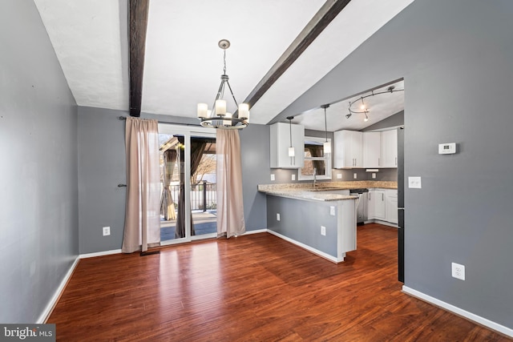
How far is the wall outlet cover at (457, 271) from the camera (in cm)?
204.3
